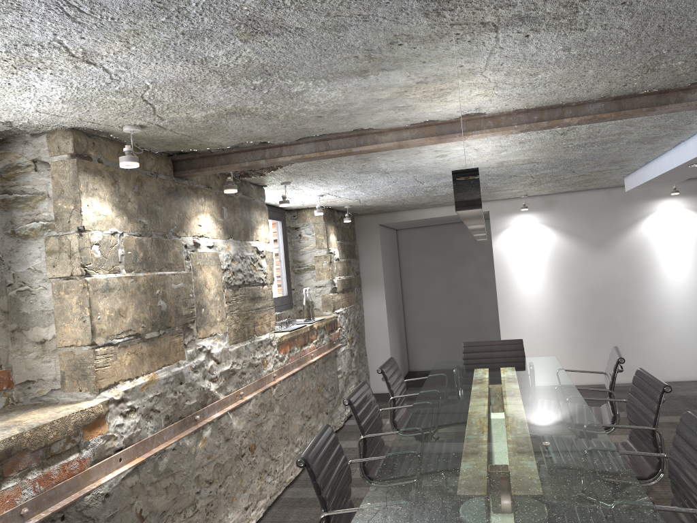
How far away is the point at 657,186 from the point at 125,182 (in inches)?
187

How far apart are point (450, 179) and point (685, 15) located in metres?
3.07

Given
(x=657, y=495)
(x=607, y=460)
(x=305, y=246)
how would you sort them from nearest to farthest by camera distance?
(x=607, y=460) < (x=657, y=495) < (x=305, y=246)

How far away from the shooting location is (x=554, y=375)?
386cm

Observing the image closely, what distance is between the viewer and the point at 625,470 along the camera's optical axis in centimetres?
211

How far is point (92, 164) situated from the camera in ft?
8.07

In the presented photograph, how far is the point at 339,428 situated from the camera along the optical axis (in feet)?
19.0

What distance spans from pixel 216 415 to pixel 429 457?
1268mm

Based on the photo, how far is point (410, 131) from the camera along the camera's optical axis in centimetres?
288

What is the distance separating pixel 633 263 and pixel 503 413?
4286 mm

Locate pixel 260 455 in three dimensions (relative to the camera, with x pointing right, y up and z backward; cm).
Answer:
(-56, -124, -386)

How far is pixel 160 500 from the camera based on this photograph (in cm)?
270

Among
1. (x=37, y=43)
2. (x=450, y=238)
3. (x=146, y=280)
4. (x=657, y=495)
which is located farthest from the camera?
(x=450, y=238)

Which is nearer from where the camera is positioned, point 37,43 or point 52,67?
point 37,43

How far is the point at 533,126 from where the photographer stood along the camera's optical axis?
271 centimetres

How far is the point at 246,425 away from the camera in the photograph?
3.70 metres

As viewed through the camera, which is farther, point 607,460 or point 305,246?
point 305,246

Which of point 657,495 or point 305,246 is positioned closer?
point 657,495

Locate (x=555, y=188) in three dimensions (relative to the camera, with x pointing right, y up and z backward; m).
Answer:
(2.12, 0.75, -6.20)

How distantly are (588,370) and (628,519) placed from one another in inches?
209

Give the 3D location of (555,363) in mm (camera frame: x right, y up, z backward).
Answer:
(1472, -723, -4287)

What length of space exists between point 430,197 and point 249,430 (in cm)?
317

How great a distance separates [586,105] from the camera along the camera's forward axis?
2.70 metres
